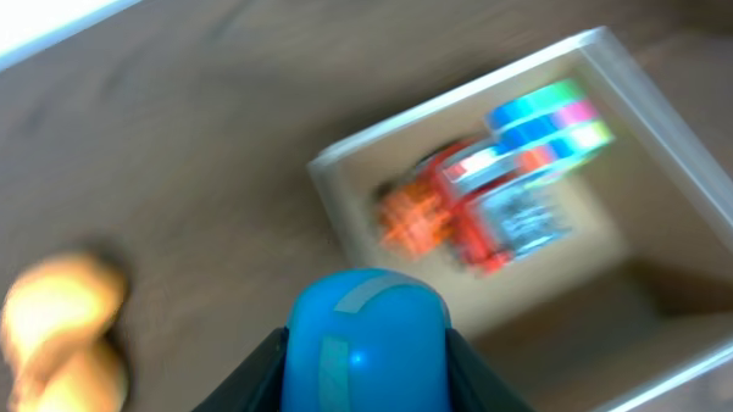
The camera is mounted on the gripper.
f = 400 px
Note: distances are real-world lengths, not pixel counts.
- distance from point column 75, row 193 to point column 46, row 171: 0.041m
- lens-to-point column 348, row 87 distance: 0.369m
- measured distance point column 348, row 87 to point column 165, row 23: 0.214m
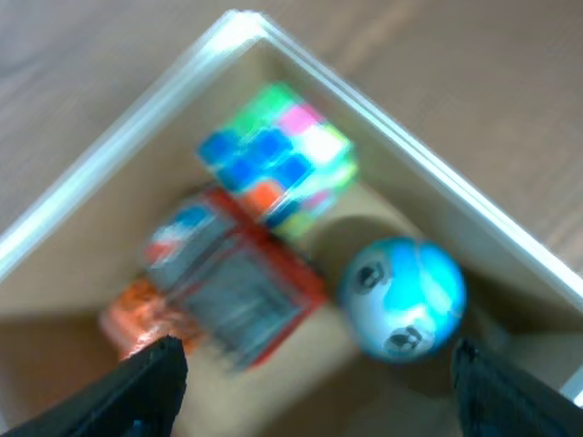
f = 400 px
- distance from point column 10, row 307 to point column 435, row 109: 0.245m
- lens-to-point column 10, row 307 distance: 0.181m
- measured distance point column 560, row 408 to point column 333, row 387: 0.167m
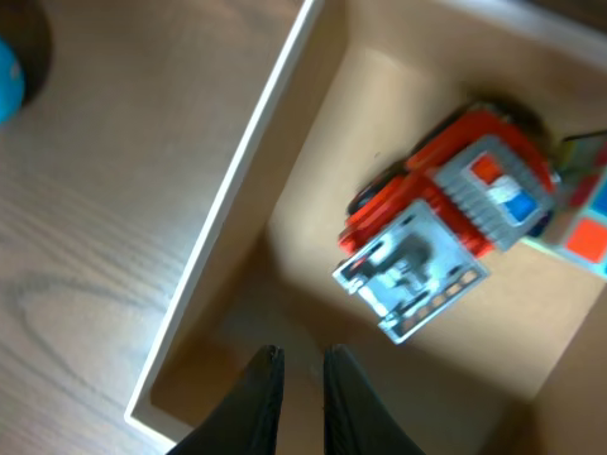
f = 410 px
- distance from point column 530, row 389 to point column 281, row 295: 0.151m
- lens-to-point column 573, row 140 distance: 0.194m
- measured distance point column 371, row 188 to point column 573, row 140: 0.098m
